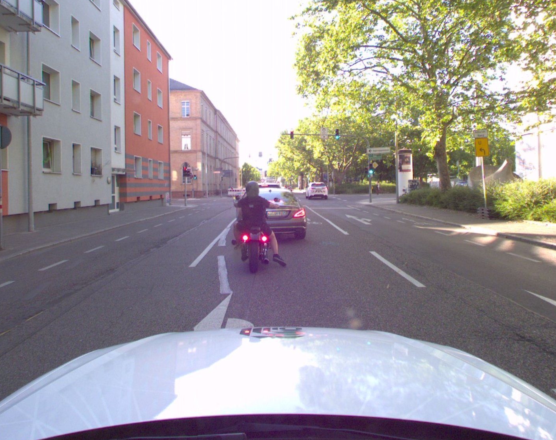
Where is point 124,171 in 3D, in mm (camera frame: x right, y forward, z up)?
(-8629, 20914, 2718)

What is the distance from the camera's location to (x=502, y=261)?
7757 millimetres

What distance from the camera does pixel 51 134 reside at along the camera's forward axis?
1427 centimetres

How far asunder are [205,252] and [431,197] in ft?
53.2

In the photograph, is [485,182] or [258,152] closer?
[485,182]

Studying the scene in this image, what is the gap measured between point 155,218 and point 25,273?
12719 mm

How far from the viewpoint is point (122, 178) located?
2189 centimetres

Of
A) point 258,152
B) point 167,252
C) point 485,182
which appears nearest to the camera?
point 167,252

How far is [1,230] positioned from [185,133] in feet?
123

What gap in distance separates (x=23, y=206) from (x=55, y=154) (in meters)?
3.04

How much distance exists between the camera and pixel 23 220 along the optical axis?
512 inches

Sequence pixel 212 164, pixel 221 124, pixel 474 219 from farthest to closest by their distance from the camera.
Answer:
pixel 221 124, pixel 212 164, pixel 474 219

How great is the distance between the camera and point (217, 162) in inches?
2368

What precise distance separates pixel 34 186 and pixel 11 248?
426cm

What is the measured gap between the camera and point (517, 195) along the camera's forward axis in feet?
45.6

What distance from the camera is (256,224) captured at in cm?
696

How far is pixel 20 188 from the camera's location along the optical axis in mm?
12579

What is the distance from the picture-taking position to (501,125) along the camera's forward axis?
2352 cm

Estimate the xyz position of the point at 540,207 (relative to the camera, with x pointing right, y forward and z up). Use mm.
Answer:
(8665, 12894, 462)

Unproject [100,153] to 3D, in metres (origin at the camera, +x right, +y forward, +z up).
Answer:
(-8.97, 18.68, 3.32)

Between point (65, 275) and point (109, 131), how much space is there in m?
14.7

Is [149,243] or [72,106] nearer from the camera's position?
[149,243]

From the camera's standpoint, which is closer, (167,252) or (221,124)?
(167,252)
